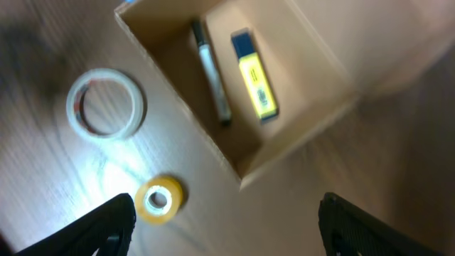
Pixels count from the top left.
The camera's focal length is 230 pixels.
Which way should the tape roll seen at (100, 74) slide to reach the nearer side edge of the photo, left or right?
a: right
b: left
b
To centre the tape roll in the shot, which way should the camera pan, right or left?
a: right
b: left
b
